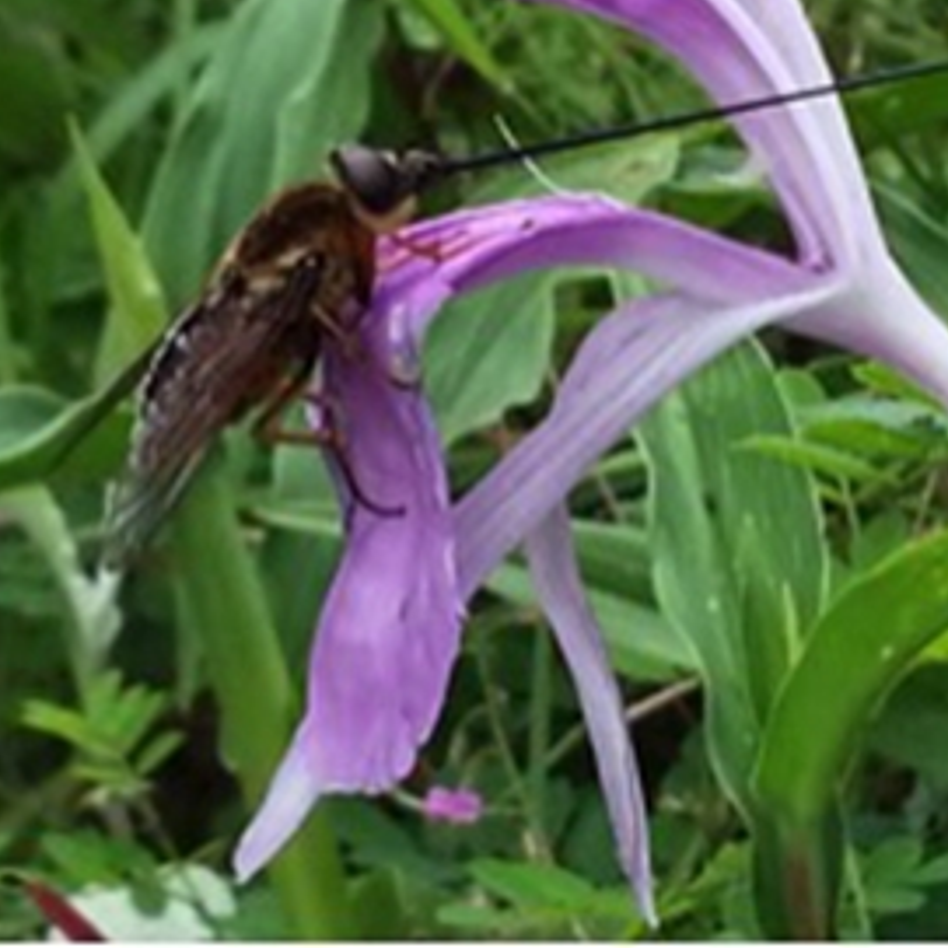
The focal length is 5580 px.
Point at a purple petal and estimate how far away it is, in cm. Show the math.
Position in the image: (411, 477)
Endpoints: (243, 876), (592, 204)
Span in the image = sqrt((592 - 243)^2 + (876 - 204)^2) = 757 px
Real span: about 3.3 cm
Depth = focal length * real span / span in the image = 5580 * 3.3 / 757 = 24.3 cm
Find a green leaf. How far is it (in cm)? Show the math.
Position in the image: (732, 547)
Endpoints: (722, 358), (750, 802)
Span in the image = sqrt((750 - 722)^2 + (802 - 358)^2) = 445 px
Real span: about 2.4 cm
Depth = focal length * real span / span in the image = 5580 * 2.4 / 445 = 30.1 cm
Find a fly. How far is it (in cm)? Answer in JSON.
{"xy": [337, 281], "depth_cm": 24.6}
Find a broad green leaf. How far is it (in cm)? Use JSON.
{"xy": [264, 96], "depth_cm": 39.4}
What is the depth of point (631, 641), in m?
0.32
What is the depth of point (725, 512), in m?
0.30
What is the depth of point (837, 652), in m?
0.28
